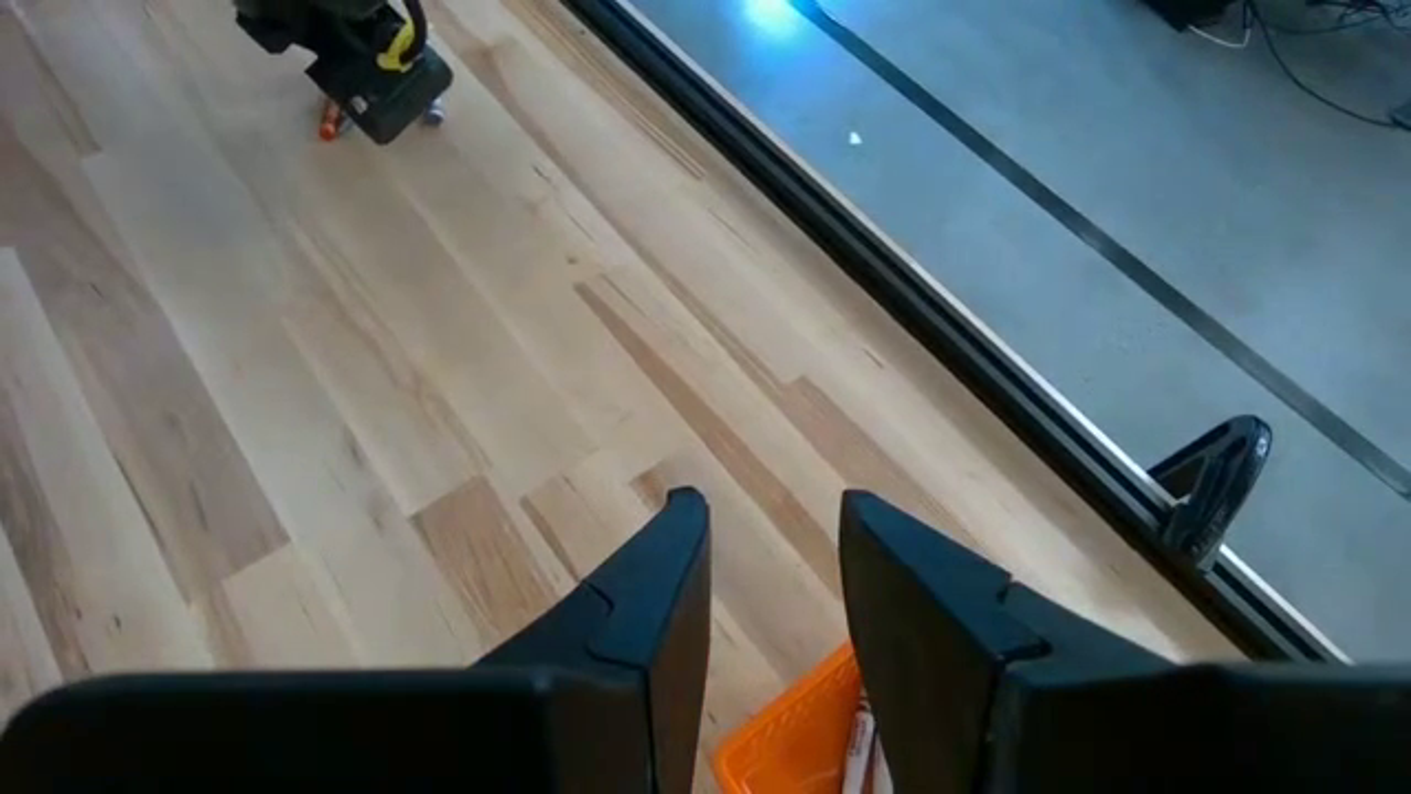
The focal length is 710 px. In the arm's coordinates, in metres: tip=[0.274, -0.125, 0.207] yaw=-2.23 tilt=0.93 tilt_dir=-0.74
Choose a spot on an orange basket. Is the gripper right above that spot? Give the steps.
Orange basket: pixel (805, 739)
Spot straight below the gripper: (691, 722)
Gap right in the picture ≈ 0.048 m
Gap up in the picture ≈ -0.006 m
Picture right, in the arm's axes = (cos(yaw), sin(yaw)) = (cos(-2.23), sin(-2.23)) = (-0.612, -0.790)
Picture up, in the arm's axes = (-sin(yaw), cos(yaw)) = (0.790, -0.612)
Move = gap right × picture right + gap up × picture up = 0.048 × (-0.612, -0.790) + (-0.006) × (0.790, -0.612) = (-0.034, -0.034) m
Target = tip + move = (0.274, -0.125) + (-0.034, -0.034) = (0.240, -0.159) m
Length of the move = √((-0.034)² + (-0.034)²) = 0.048 m
Lined up (within 0.02 m)? 0.048 ≥ 0.02, so no
